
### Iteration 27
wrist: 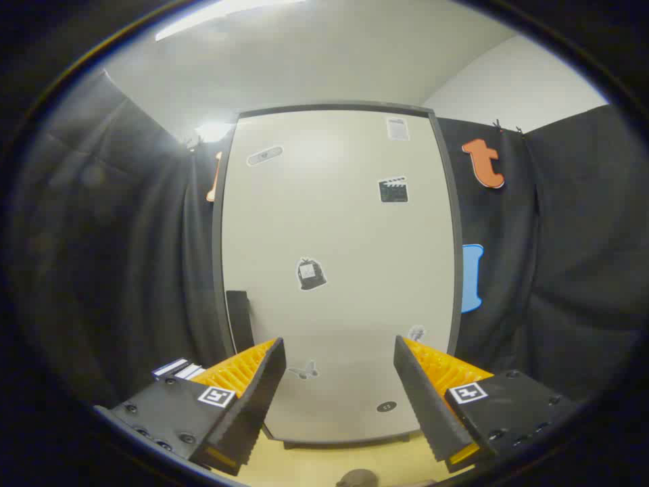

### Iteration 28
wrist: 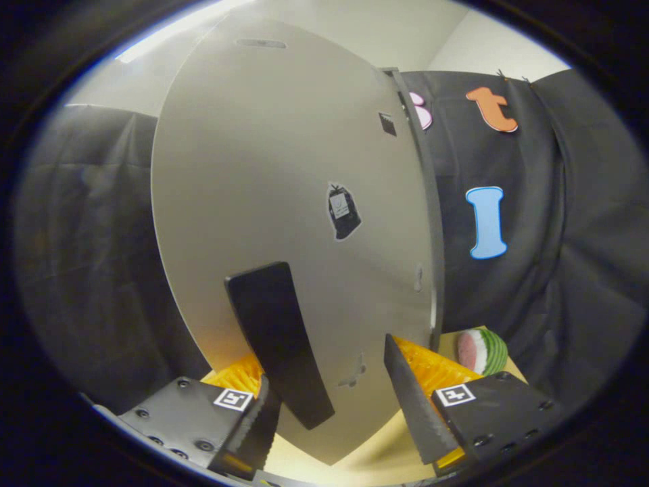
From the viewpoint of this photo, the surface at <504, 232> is 628 mm away.
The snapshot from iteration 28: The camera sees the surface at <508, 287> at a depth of 655 mm.
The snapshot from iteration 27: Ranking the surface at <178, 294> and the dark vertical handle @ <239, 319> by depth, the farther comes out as the surface at <178, 294>.
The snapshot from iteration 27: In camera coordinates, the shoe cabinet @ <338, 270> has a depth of 295 mm.
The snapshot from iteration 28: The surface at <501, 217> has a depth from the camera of 622 mm.
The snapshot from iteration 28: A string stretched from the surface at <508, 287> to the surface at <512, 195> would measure 428 mm.
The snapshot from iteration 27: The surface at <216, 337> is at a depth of 739 mm.
